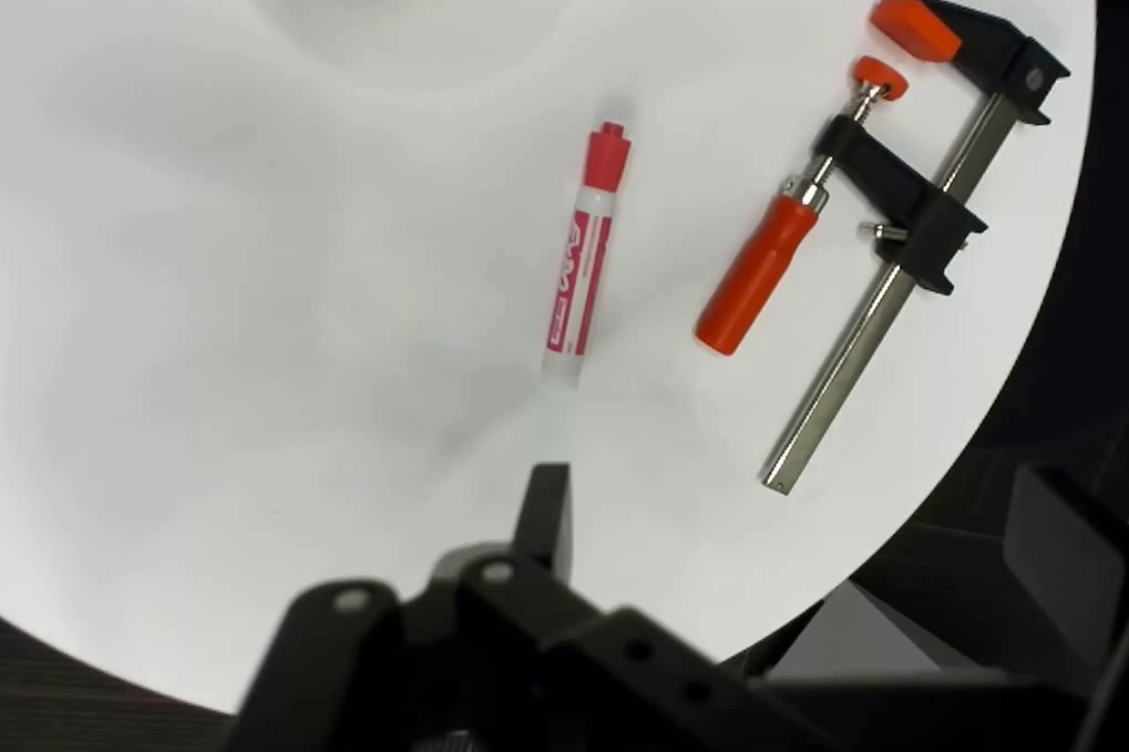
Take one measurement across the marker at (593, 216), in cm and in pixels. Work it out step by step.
Real size ~ 12.2 cm
Opposite edges: (557, 381), (614, 122)
Size in pixels = sqrt((614 - 557)**2 + (381 - 122)**2) = 265 px
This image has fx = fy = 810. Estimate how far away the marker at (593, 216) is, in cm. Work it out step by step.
Distance = focal length * real size / size in pixels = 810 * 12.2 / 265 = 37.3 cm
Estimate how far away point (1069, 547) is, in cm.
13.7
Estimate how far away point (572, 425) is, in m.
0.407
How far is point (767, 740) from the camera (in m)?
0.076
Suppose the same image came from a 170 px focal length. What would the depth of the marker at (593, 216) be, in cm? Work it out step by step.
Distance = focal length * real size / size in pixels = 170 * 12.2 / 265 = 7.8 cm
